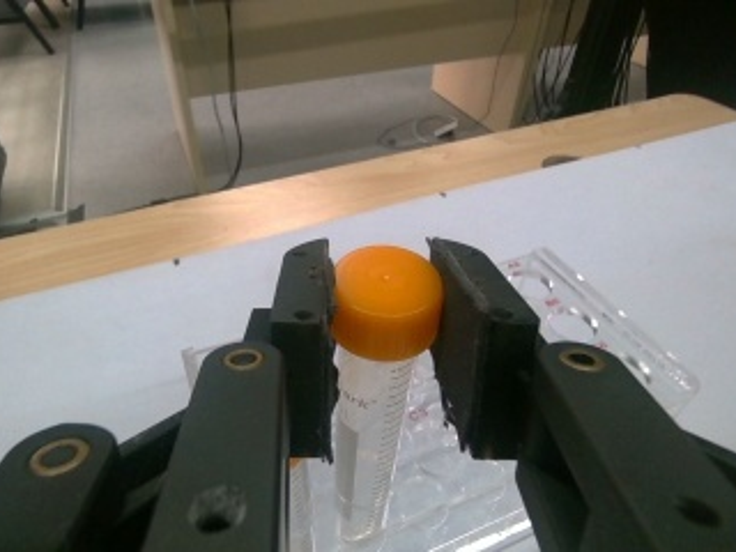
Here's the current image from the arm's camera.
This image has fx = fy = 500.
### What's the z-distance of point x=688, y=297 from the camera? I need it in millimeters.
309

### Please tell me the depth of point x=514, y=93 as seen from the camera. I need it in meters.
1.763

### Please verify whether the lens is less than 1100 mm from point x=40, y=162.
No.

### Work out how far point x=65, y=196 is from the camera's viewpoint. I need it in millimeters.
1557

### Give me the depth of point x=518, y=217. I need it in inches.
14.3

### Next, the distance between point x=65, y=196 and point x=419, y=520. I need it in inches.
68.3

